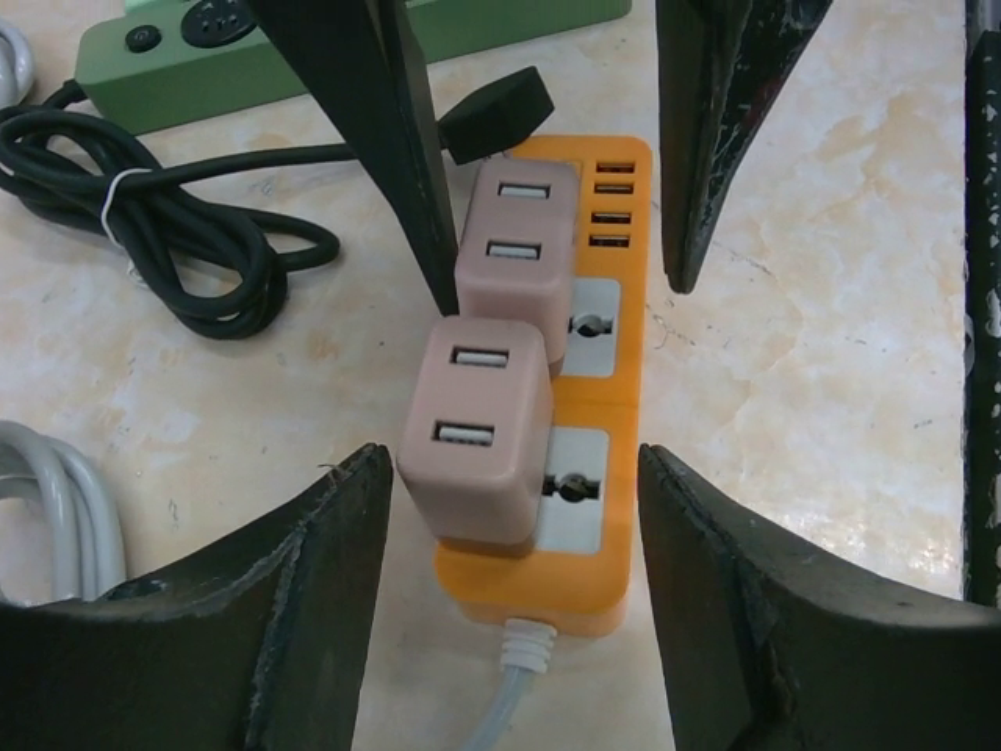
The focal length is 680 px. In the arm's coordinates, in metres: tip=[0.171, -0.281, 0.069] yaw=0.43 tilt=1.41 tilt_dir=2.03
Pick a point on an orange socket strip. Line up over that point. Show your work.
Orange socket strip: pixel (562, 590)
Where the gripper would land: (511, 463)
Offset right in the picture: about 0.008 m
Offset up in the picture: about -0.023 m
Picture right, in the arm's axes = (cos(yaw), sin(yaw)) = (cos(0.43), sin(0.43)) = (0.909, 0.417)
Picture up, in the arm's axes = (-sin(yaw), cos(yaw)) = (-0.417, 0.909)
Move = offset right * picture right + offset up * picture up = 0.008 * (0.909, 0.417) + (-0.023) * (-0.417, 0.909) = (0.017, -0.018) m
Goal = tip + move = (0.171, -0.281) + (0.017, -0.018) = (0.188, -0.299) m
Distance to move = sqrt(0.017^2 + (-0.018)^2) = 0.025 m
Lined up before the move (within 0.02 m)? 0.025 >= 0.02, so no
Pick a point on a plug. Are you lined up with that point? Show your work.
Plug: pixel (516, 246)
Where the gripper would land: (511, 463)
Offset right in the picture: about 0.004 m
Offset up in the picture: about 0.041 m
Picture right, in the arm's axes = (cos(yaw), sin(yaw)) = (cos(0.43), sin(0.43)) = (0.909, 0.417)
Picture up, in the arm's axes = (-sin(yaw), cos(yaw)) = (-0.417, 0.909)
Move = offset right * picture right + offset up * picture up = 0.004 * (0.909, 0.417) + 0.041 * (-0.417, 0.909) = (-0.013, 0.039) m
Goal = tip + move = (0.171, -0.281) + (-0.013, 0.039) = (0.158, -0.242) m
Distance to move = sqrt((-0.013)^2 + 0.039^2) = 0.041 m
Lined up (within 0.02 m)? 0.041 >= 0.02, so no
